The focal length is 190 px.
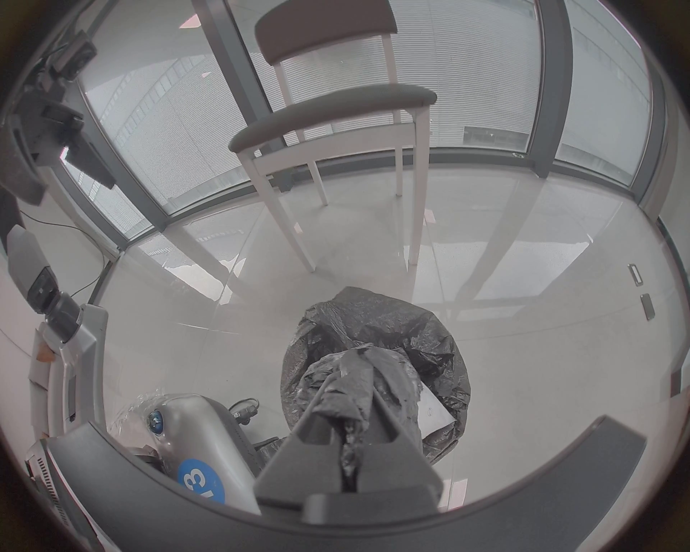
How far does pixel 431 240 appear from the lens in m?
0.584

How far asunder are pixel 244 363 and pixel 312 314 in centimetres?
40.2

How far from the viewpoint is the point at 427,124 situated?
0.774 feet

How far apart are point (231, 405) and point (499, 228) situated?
1.059m

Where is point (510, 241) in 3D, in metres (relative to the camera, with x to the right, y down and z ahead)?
(0.574, -0.118, 0.505)

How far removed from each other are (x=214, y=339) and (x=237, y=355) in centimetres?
14.0

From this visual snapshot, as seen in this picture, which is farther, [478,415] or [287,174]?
[287,174]

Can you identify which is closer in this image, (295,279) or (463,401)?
(463,401)

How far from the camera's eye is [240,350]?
1.697 ft

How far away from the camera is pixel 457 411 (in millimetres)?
152

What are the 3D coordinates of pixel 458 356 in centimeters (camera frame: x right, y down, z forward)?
(13.3, 9.3, 18.6)

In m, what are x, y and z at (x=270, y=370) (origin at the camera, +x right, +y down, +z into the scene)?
(-0.207, 0.263, 0.465)

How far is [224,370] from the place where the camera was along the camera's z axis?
1.600 ft

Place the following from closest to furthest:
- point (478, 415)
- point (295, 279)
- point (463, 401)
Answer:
point (463, 401) → point (478, 415) → point (295, 279)

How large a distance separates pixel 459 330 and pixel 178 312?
1100mm

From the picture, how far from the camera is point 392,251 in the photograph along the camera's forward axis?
0.592 metres

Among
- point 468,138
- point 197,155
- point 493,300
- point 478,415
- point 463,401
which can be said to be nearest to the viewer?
point 463,401

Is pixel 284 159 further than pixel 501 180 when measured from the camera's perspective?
No

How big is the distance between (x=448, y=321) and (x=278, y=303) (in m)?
0.502

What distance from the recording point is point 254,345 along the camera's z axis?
0.515m

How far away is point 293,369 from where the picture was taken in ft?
0.703

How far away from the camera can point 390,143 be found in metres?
0.276

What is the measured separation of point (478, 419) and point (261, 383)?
54.9 centimetres
